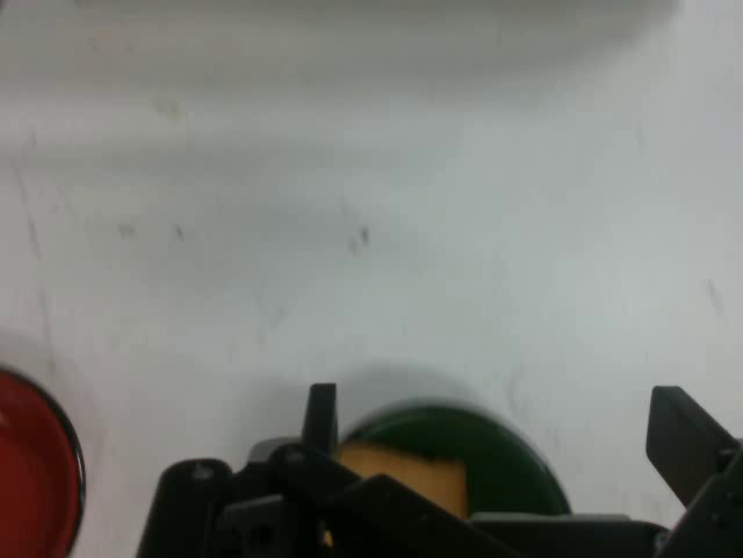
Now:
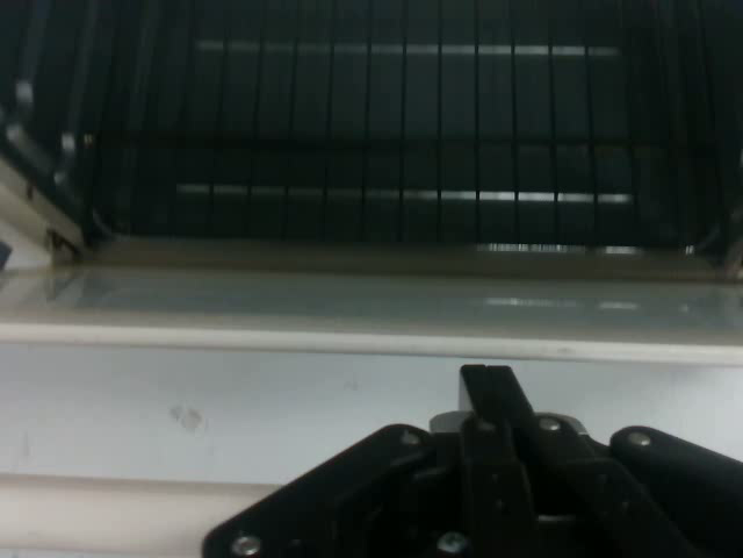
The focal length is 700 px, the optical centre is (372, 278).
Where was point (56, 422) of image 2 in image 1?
[57, 106]
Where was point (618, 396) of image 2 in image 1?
[524, 63]
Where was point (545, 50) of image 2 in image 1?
out of view
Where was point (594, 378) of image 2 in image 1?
[505, 51]
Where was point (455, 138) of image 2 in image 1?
out of view
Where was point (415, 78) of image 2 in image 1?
out of view
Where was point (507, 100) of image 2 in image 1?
out of view
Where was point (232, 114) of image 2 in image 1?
out of view
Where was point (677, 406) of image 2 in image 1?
[571, 67]
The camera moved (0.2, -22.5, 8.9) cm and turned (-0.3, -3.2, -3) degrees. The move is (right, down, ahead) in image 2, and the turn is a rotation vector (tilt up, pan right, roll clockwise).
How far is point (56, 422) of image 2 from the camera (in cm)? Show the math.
Same point in image 1: (57, 106)
Lens distortion: small
With the camera's turn undone = (57, 106) rotated by (0.3, 3.2, 3) degrees = (112, 91)
Shift in y = 91 - 422 = -331 px
Pixels from centre = 91 - 278 = -187 px
Depth = (focal length * move down - pixels from centre * move ahead) / shift = (700 * (-22.5) - (-187) * 8.9) / (-331) = (-15750 - (-1664.3)) / (-331) = -14085.7 / (-331) = 42.6 cm
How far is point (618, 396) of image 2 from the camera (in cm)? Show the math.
Same point in image 1: (524, 63)
Lens distortion: small
With the camera's turn undone = (524, 63) rotated by (0.3, 3.2, 3) degrees = (577, 65)
Shift in y = 65 - 396 = -331 px
Pixels from centre = 65 - 278 = -213 px
Depth = (focal length * move down - pixels from centre * move ahead) / shift = (700 * (-22.5) - (-213) * 8.9) / (-331) = (-15750 - (-1895.7)) / (-331) = -13854.3 / (-331) = 41.9 cm
